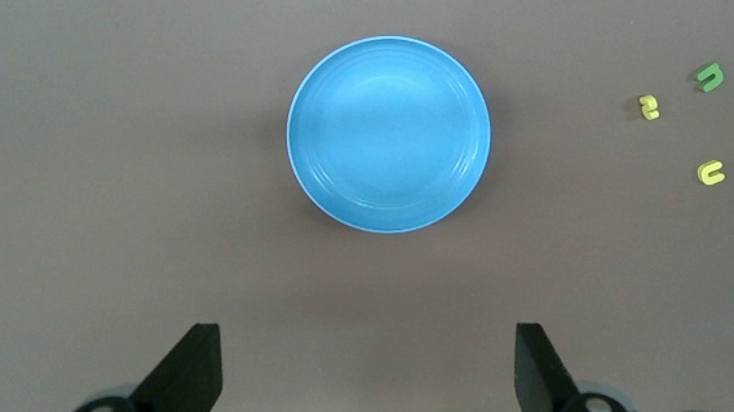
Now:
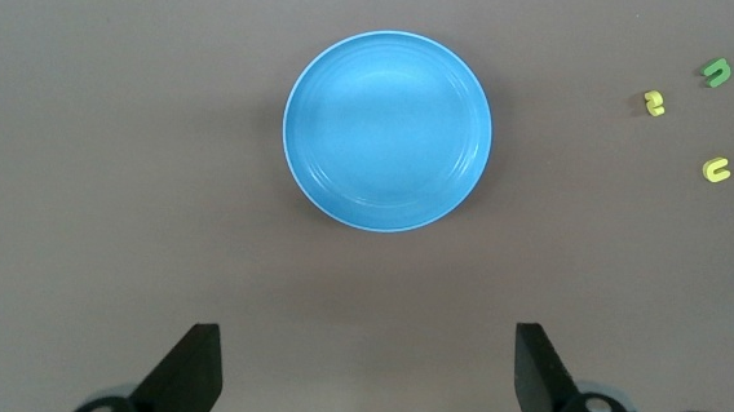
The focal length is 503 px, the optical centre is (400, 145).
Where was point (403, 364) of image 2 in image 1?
[405, 367]
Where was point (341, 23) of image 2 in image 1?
[344, 29]
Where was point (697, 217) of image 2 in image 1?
[693, 219]
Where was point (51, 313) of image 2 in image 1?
[55, 315]
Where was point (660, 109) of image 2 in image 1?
[655, 112]
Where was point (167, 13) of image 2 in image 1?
[174, 19]
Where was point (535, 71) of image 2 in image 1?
[533, 76]
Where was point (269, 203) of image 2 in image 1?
[272, 205]
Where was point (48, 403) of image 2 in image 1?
[50, 407]
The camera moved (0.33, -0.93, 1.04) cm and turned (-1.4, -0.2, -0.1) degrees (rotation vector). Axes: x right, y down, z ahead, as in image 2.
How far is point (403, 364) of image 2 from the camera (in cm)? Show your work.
Same point in image 1: (405, 367)
Lens distortion: small
With the camera's turn undone = (405, 367) rotated by (1.4, 0.2, 0.1) degrees = (406, 352)
Parallax in y = 352 - 364 = -12 px
Pixels from centre = 352 - 145 = 207 px
Depth = (focal length * move down - pixels from centre * move ahead) / parallax = (503 * (-0.93) - 207 * 1.04) / (-12) = (-467.79 - 215.28) / (-12) = -683.07 / (-12) = 56.9 cm
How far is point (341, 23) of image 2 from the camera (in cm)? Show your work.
Same point in image 1: (344, 29)
Lens distortion: small
With the camera's turn undone = (344, 29) rotated by (1.4, 0.2, 0.1) degrees = (346, 16)
Parallax in y = 16 - 23 = -7 px, too small to triangulate
Depth by eye ≈ 46.5 cm
